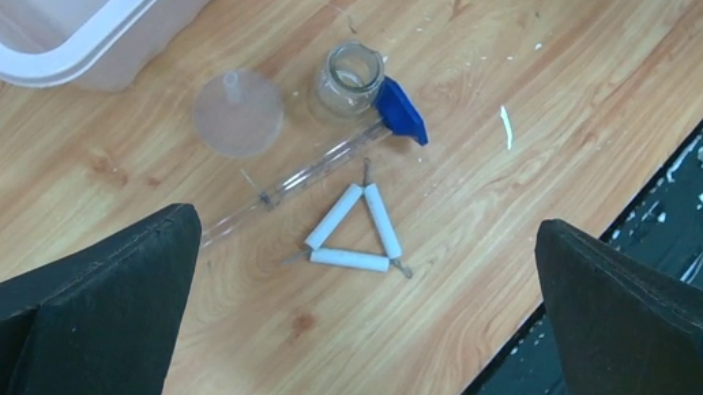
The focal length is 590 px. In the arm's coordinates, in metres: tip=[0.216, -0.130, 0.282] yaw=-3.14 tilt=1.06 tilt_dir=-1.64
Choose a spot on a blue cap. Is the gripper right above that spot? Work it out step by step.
Blue cap: pixel (402, 120)
Where the gripper would land: (315, 245)
Offset right in the picture ≈ 0.054 m
Offset up in the picture ≈ 0.085 m
Picture right, in the arm's axes = (cos(yaw), sin(yaw)) = (cos(-3.14), sin(-3.14)) = (-1.000, -0.002)
Picture up, in the arm's axes = (-sin(yaw), cos(yaw)) = (0.002, -1.000)
Move = offset right · picture right + offset up · picture up = 0.054 · (-1.000, -0.002) + 0.085 · (0.002, -1.000) = (-0.054, -0.085) m
New position = tip + move = (0.216, -0.130) + (-0.054, -0.085) = (0.162, -0.215) m
Distance to move = √((-0.054)² + (-0.085)²) = 0.101 m
Lined up (within 0.02 m)? 0.101 ≥ 0.02, so no
